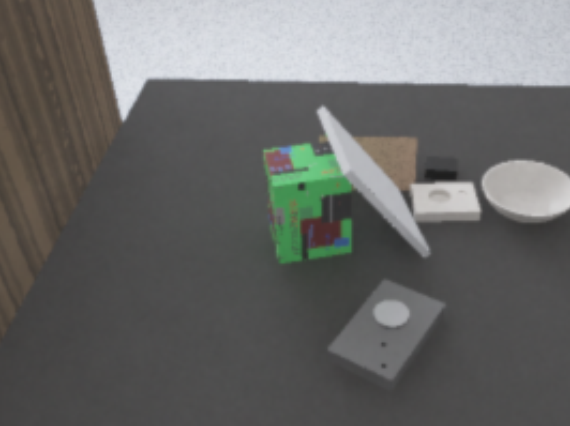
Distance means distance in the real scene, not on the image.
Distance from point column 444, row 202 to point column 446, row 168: 0.070 meters
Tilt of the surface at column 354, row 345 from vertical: 90°
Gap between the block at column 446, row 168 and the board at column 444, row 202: 0.026 meters
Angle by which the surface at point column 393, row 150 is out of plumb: 33°
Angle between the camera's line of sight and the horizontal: 39°
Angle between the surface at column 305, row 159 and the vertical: 90°
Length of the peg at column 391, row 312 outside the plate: 0.007 meters
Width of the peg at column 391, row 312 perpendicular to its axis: 0.042 meters
